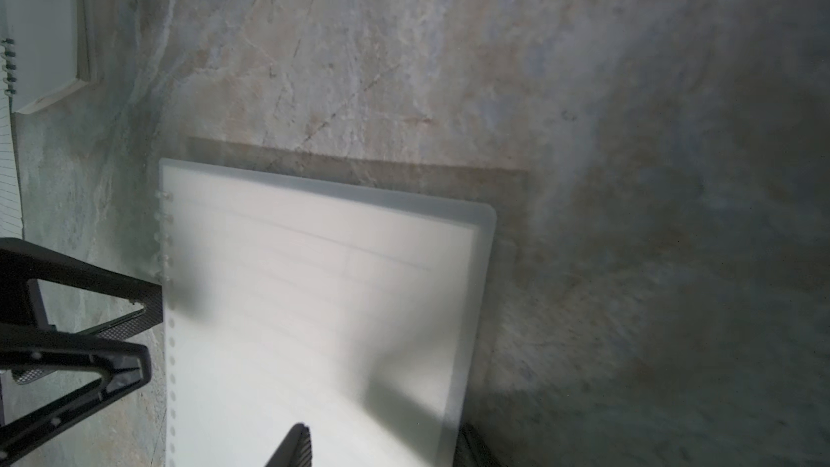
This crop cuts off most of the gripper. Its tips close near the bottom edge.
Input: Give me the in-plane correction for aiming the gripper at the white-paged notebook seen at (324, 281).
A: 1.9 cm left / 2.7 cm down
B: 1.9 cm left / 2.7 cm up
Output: B: 1.9 cm left / 2.7 cm up
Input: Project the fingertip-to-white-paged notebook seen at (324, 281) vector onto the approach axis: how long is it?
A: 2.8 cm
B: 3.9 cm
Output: B: 3.9 cm
